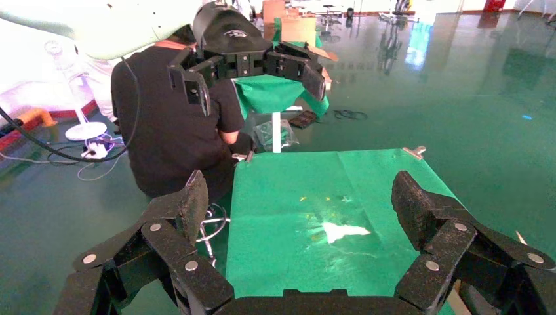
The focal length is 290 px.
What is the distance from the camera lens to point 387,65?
324.1 centimetres

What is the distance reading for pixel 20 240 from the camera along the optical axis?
55.73 inches

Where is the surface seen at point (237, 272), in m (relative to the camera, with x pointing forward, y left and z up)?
(0.569, 0.084, -0.223)

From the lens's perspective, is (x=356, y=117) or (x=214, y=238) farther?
(x=356, y=117)

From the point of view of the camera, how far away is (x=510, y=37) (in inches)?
155.35

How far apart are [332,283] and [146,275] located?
51.0cm

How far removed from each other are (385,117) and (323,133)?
58.2 cm

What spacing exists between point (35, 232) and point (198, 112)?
1.290 meters

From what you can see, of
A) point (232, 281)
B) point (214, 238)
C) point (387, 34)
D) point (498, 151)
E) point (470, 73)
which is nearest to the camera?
point (232, 281)

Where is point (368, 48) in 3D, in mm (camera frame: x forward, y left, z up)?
(3643, -1138, 1429)

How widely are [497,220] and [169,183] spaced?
1561 mm

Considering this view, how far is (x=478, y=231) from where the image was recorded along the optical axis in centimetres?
9.7

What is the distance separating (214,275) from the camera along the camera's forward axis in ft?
0.255

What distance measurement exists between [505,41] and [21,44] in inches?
205.38

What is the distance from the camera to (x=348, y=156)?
90.8 cm

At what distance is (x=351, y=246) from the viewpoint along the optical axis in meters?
0.616

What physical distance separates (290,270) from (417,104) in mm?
2312

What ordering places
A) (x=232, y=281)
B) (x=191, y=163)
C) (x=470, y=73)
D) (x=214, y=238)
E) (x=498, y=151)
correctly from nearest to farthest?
(x=232, y=281)
(x=191, y=163)
(x=214, y=238)
(x=498, y=151)
(x=470, y=73)

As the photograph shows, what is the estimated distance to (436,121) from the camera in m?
2.213

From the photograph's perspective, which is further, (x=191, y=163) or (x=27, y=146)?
(x=27, y=146)

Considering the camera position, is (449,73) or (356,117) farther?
(449,73)

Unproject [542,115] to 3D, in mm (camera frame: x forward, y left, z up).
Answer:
(2260, -2096, 357)

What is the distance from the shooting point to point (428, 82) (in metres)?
2.835
